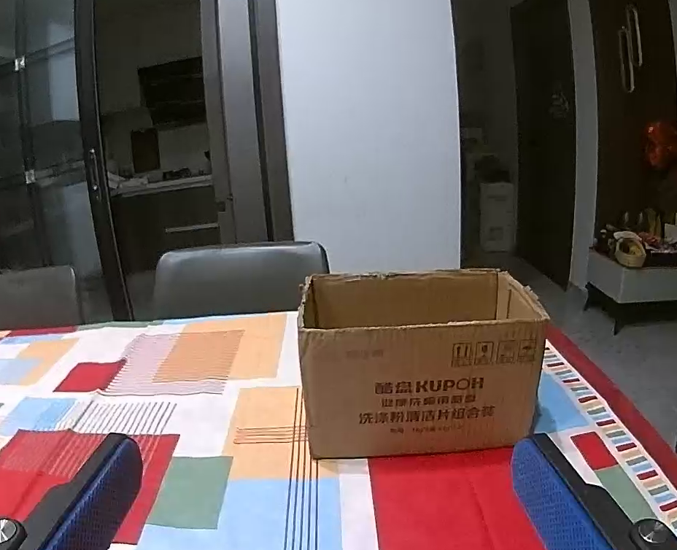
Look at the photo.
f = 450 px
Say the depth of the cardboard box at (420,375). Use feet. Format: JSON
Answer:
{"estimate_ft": 1.3}
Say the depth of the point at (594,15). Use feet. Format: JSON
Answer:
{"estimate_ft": 6.4}
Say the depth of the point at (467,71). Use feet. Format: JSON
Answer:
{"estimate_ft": 12.2}
